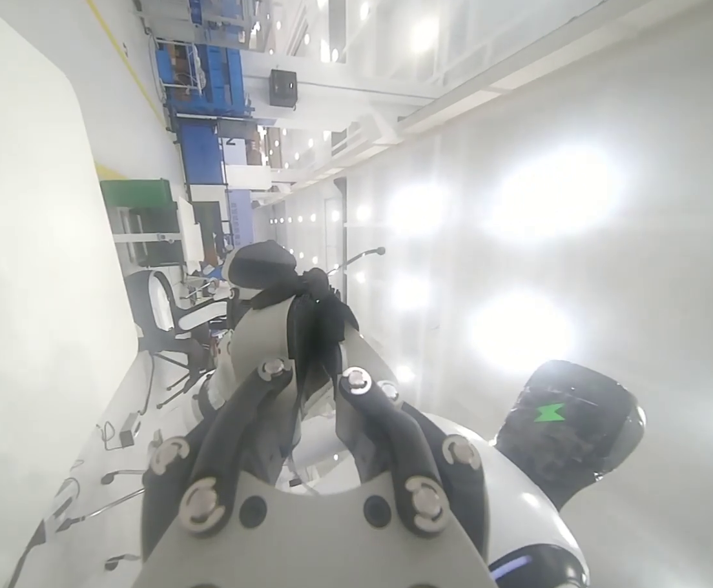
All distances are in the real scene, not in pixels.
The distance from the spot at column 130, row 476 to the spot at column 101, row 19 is 3.97 m.
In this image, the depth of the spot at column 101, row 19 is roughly 2.47 m.
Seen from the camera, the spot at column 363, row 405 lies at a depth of 0.08 m.
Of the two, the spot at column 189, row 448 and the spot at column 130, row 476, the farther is the spot at column 130, row 476.
